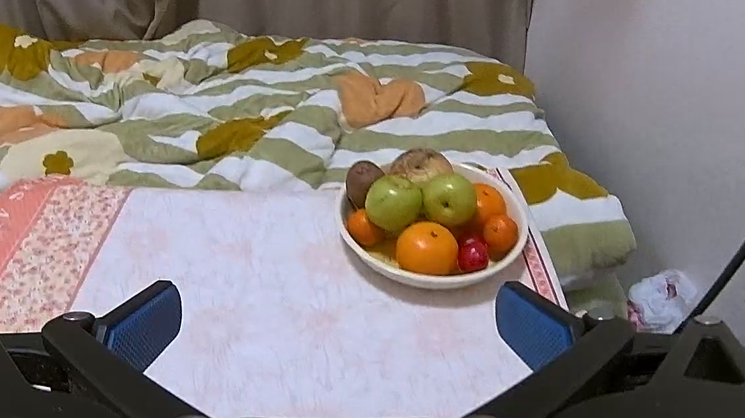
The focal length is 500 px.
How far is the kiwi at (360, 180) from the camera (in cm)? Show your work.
Real size ≈ 4.3 cm
Endpoints: (349, 198), (372, 163)
Apparent size = √((372 - 349)² + (198 - 163)²) = 42 px
Depth = focal length × real size / apparent size = 500 × 4.3 / 42 = 51.2 cm
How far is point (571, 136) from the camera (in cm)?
121.5
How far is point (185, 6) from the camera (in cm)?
153.4
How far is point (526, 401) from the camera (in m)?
0.062
